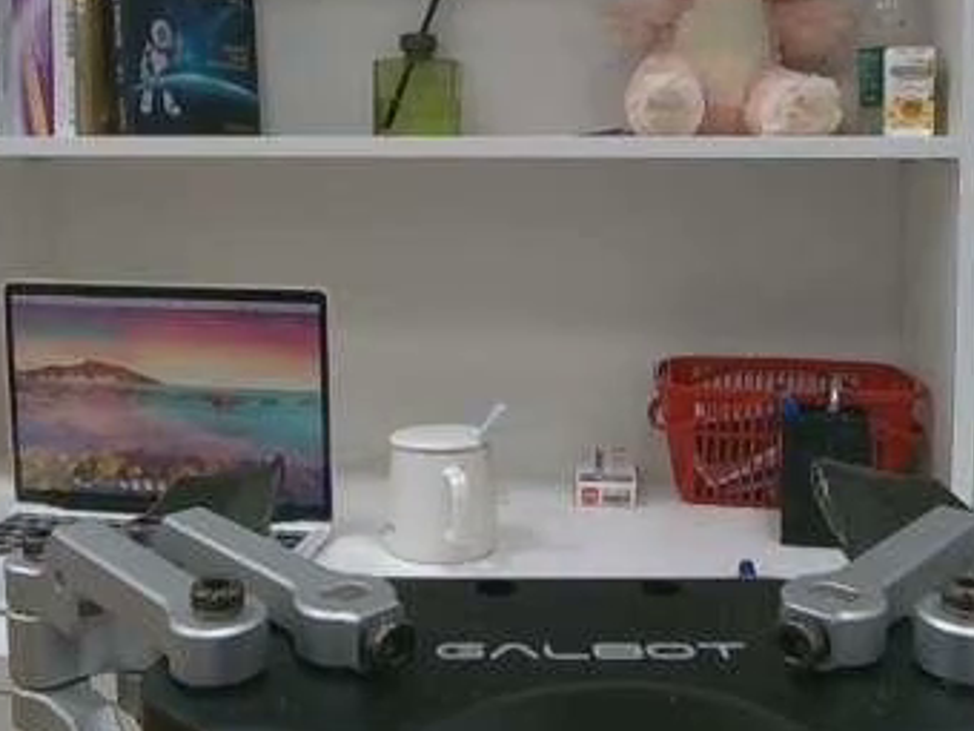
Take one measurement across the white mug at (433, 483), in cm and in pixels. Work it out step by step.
Actual size ≈ 8.3 cm
Edges: (391, 482), (494, 485)
Apparent size = sqrt((494 - 391)^2 + (485 - 482)^2) = 103 px
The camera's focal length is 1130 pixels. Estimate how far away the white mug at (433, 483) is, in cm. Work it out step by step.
Distance from the camera = focal length * actual size / apparent size = 1130 * 8.3 / 103 = 91.1 cm
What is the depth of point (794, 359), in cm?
120.3
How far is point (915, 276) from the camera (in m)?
1.12
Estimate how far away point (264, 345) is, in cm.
95.6
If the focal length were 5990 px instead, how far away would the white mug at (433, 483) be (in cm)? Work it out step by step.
Distance from the camera = focal length * actual size / apparent size = 5990 * 8.3 / 103 = 482.7 cm
